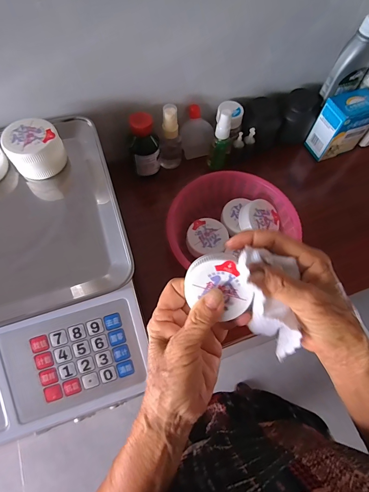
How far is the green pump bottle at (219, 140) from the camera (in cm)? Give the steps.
Edge pixels: (229, 109), (214, 171)
Physical size ≈ 9.5 cm
Size in pixels = √((229 - 214)² + (171 - 109)²) = 64 px
Focal length ≈ 300 px
Depth = focal length · physical size / size in pixels = 300 · 9.5 / 64 = 44.5 cm
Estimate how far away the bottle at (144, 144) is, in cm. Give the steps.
Edge pixels: (143, 112), (147, 176)
Physical size ≈ 9.2 cm
Size in pixels = √((147 - 143)² + (176 - 112)²) = 64 px
Depth = focal length · physical size / size in pixels = 300 · 9.2 / 64 = 43.1 cm
